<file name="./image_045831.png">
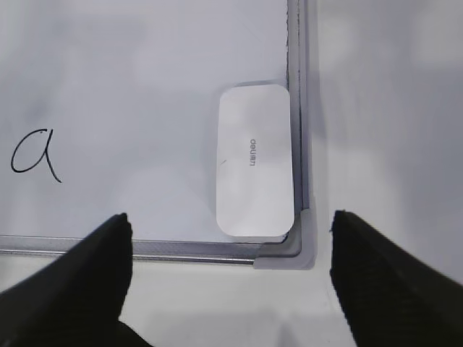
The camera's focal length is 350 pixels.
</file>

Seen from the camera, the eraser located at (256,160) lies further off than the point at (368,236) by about 21.8 centimetres.
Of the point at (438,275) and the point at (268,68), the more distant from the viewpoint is the point at (268,68).
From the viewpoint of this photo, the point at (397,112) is 31.3 centimetres away.
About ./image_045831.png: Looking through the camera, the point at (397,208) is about 29.0 centimetres away.
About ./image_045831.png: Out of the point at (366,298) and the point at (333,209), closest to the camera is the point at (366,298).
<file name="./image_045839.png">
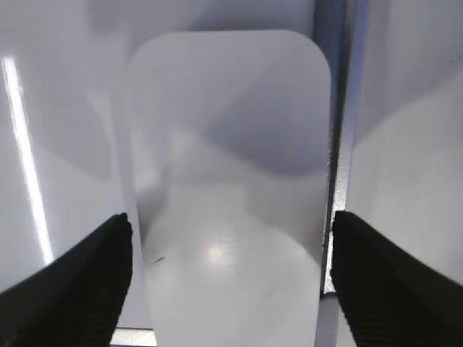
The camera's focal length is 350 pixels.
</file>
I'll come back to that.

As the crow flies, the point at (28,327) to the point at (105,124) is 9.8 centimetres.
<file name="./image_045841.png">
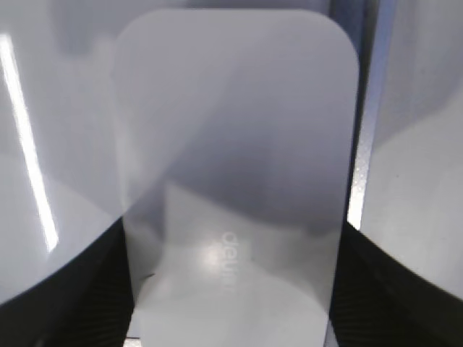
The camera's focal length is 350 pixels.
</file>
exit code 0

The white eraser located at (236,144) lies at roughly 9.4 centimetres from the camera.
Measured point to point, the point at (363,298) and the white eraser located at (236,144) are 4.8 centimetres apart.
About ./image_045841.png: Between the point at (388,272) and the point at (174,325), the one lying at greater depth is the point at (174,325).
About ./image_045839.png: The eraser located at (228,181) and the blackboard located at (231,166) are 0.6 centimetres apart.
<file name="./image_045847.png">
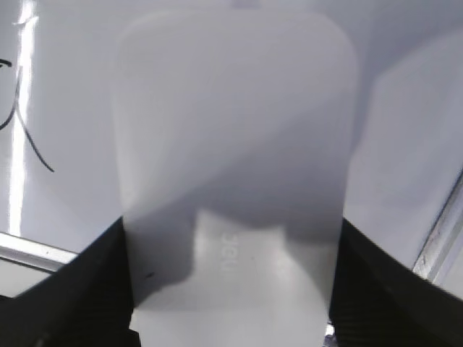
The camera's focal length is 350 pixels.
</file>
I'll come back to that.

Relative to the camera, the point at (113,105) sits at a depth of 20.1 centimetres.
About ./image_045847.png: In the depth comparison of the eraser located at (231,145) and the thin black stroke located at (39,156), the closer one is the eraser.
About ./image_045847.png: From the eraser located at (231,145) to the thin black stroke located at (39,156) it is 15.6 centimetres.
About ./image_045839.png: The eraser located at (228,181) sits 11.9 centimetres from the camera.
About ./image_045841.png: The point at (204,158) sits 9.5 centimetres from the camera.
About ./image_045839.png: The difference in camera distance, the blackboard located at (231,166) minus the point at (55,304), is 4.6 centimetres.
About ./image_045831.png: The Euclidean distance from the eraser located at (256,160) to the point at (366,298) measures 22.6 centimetres.
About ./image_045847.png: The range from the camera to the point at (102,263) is 8.5 centimetres.
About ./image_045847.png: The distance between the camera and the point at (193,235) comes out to 10.7 centimetres.
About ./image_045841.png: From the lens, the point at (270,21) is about 8.5 centimetres away.
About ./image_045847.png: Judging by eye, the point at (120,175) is 21.3 centimetres from the camera.
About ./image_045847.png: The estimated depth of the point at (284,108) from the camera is 9.8 centimetres.
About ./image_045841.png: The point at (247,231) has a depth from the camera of 10.3 centimetres.
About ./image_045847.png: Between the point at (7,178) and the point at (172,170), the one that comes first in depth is the point at (172,170).
